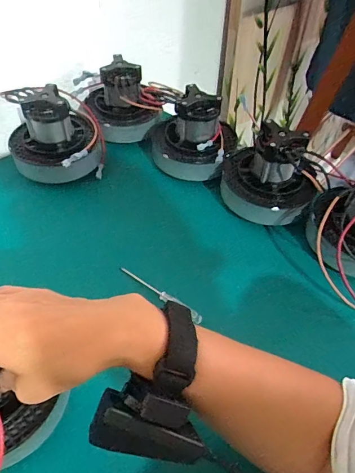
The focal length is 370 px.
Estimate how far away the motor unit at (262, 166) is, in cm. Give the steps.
Edge pixels: (268, 120), (268, 226)
Physical size ≈ 14.0 cm
Apparent size = 226 − 120 = 106 px
Depth = focal length × physical size / apparent size = 370 × 14.0 / 106 = 48.9 cm
